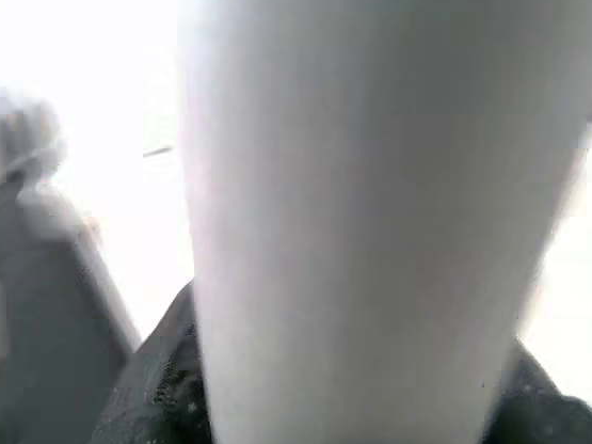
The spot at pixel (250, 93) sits 0.04 m from the camera.
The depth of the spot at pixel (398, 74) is 0.04 m.
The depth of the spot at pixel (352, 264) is 0.05 m.
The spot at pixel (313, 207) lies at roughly 0.05 m from the camera.
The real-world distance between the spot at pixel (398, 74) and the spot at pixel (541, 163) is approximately 0.02 m.
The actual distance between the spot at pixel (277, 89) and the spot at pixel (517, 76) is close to 0.02 m.
